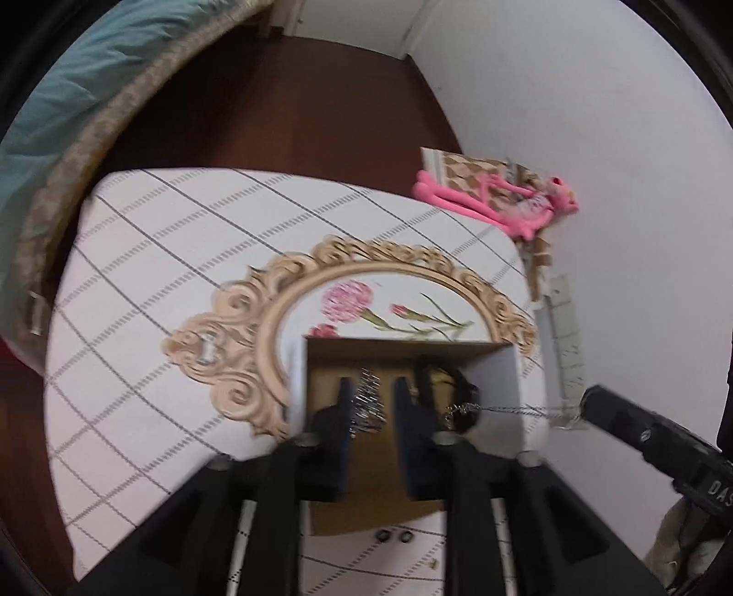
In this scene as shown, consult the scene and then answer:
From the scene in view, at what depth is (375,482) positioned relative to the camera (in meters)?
0.207

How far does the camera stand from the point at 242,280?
0.222 metres

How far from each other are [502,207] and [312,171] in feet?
2.069

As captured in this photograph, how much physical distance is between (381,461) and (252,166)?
36.04 inches

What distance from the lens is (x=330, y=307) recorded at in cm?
24.4

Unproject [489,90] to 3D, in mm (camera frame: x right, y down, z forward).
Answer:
(523, -965, 856)

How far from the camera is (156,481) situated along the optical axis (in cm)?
14.3

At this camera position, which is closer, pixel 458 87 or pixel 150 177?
pixel 150 177

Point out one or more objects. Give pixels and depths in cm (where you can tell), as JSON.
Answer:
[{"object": "necklace", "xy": [504, 408]}, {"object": "silver chain", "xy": [367, 394]}, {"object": "open cardboard box", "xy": [513, 385], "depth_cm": 20.9}]

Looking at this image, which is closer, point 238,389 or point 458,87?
point 238,389

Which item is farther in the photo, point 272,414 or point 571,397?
point 571,397

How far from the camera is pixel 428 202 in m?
0.656

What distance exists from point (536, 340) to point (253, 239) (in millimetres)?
360

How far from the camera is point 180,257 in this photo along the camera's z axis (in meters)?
0.205

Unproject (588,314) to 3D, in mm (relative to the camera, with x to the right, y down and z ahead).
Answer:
(588, 7, 589)

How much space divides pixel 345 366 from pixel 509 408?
0.145 metres

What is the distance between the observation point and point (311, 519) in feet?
0.425

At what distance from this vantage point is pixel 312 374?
218mm
